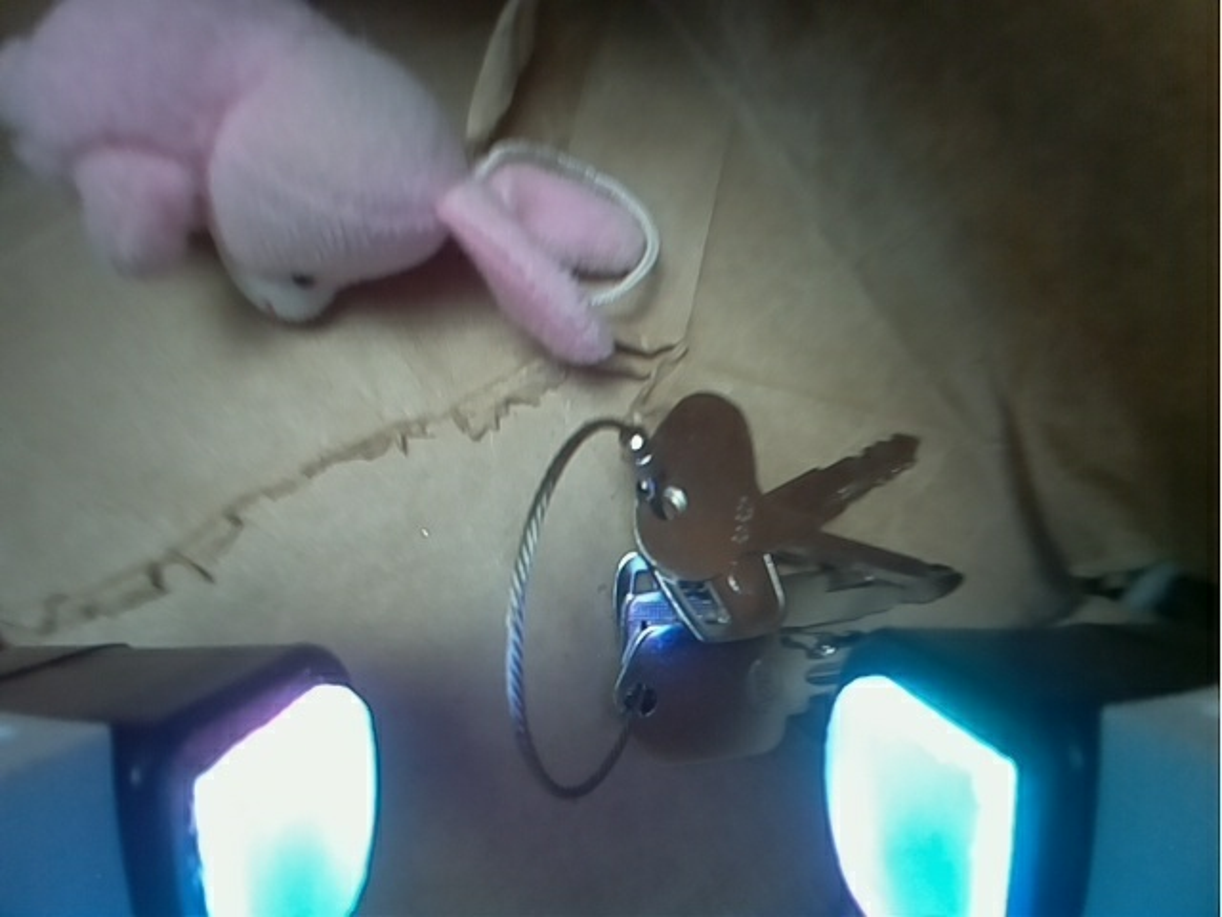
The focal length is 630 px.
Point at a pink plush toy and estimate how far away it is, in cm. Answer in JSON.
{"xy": [289, 161], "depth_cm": 7.3}
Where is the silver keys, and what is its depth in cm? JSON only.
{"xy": [736, 575], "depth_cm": 10.1}
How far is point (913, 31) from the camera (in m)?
0.096
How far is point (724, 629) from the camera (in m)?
0.100
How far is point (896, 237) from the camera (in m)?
0.111
